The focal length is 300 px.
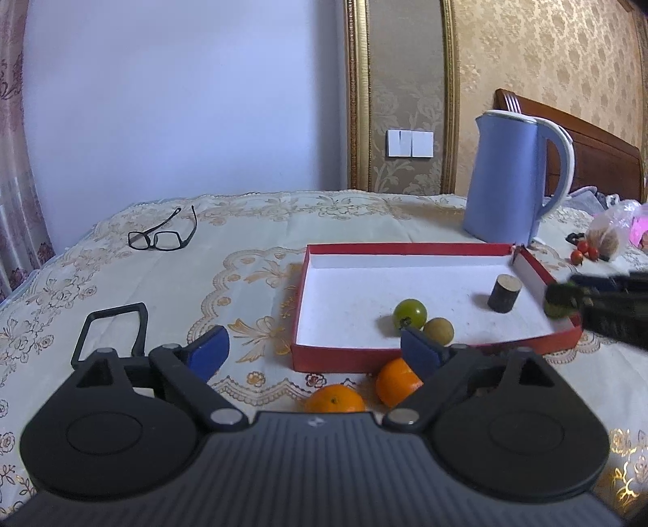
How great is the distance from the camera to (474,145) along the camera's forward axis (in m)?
0.990

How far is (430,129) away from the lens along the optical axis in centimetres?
90.2

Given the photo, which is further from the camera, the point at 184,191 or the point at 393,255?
the point at 184,191

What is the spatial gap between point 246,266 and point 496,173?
426 millimetres

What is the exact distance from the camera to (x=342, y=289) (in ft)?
1.171

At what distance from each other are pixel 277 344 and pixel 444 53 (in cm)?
103.8

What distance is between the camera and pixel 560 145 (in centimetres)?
33.6

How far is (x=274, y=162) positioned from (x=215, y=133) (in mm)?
223

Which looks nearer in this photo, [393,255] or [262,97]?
[393,255]

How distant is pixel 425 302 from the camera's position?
1.071 feet

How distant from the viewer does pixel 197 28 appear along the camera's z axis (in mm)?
712

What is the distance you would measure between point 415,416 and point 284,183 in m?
0.989

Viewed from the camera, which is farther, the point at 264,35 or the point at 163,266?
the point at 264,35

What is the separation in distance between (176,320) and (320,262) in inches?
7.72

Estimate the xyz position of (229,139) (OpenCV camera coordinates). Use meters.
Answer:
(-0.279, -0.378, 0.903)

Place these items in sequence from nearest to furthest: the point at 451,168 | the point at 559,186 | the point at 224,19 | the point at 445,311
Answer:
the point at 445,311
the point at 559,186
the point at 224,19
the point at 451,168

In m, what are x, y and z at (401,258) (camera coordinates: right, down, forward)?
(0.115, 0.002, 0.393)

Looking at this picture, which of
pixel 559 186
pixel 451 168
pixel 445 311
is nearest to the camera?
pixel 445 311

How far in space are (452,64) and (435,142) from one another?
29.7cm

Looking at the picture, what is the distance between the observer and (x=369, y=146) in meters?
0.891

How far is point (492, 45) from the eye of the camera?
0.818 metres

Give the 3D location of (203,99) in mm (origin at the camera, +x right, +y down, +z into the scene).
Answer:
(-358, -502, 829)

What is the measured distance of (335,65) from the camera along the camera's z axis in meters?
0.847
